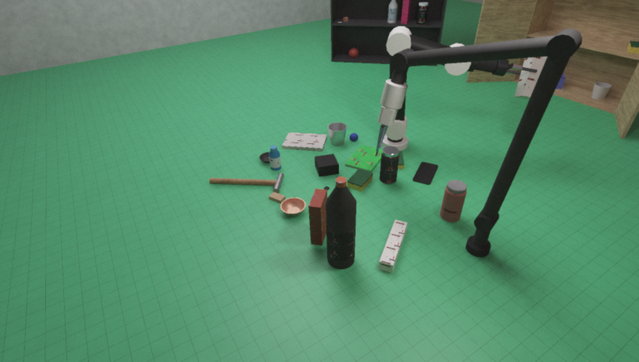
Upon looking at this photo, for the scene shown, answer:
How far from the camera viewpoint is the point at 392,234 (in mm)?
1185

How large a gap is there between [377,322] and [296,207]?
1.779ft

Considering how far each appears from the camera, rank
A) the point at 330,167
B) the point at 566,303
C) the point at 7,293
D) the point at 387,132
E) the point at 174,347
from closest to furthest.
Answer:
the point at 174,347, the point at 566,303, the point at 7,293, the point at 330,167, the point at 387,132

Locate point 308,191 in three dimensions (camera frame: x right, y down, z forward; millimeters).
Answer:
(-44, 41, 1448)

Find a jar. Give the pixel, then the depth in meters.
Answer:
(389, 164), 1.405 meters

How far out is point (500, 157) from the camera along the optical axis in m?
1.602

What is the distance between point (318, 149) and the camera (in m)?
1.689

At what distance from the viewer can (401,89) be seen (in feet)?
3.602

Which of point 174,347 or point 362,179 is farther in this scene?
point 362,179

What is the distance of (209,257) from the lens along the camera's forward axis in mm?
1176

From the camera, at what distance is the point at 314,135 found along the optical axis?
1.784m

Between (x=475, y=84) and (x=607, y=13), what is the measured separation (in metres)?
0.721

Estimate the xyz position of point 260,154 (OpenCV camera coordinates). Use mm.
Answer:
(-278, -126, 1691)

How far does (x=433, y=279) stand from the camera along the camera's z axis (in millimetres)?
1076

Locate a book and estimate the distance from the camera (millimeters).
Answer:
(365, 158), 1608 millimeters

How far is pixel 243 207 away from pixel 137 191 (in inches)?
18.58

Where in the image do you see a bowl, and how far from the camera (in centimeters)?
(292, 206), 136.6 centimeters

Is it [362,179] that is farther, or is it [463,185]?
[362,179]

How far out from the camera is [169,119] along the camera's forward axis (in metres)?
2.028

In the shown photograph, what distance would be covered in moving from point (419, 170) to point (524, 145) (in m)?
0.634
